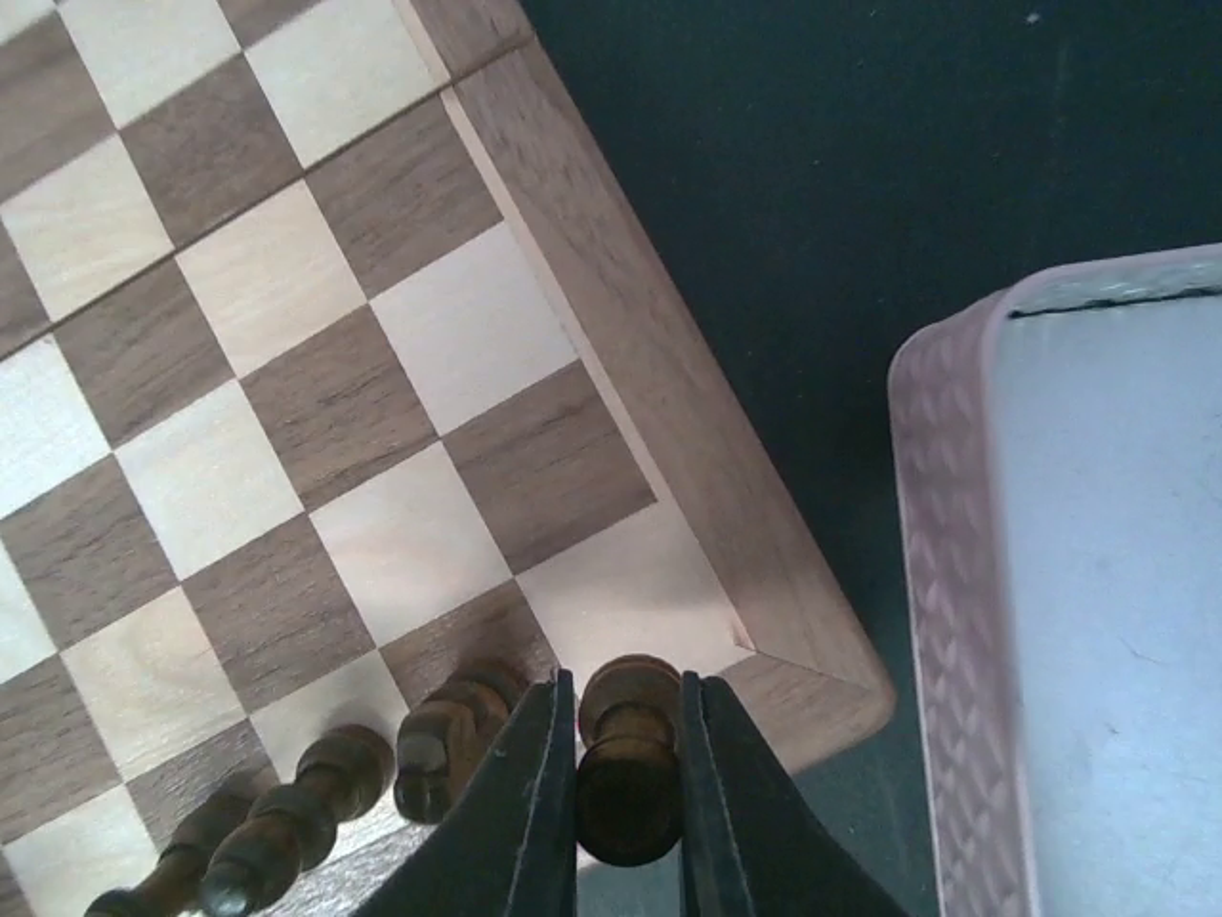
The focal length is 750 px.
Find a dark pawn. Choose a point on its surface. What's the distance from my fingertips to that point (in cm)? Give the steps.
Where the fingertips would meet: pixel (625, 721), depth ~ 9.6 cm
Dark pawn: pixel (287, 835), depth ~ 11.1 cm
Forward = object depth - fingertip depth = 11.1 - 9.6 = 1.5 cm
Right of the fingertips ~ -5.0 cm
Down from the fingertips ~ 2.3 cm
Total distance = sqrt(forward**2 + right**2 + down**2) = sqrt(1.5**2 + (-5.0)**2 + 2.3**2) = 5.7 cm
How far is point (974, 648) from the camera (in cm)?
12.0
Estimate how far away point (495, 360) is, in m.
0.141
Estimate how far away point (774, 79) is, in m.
0.159
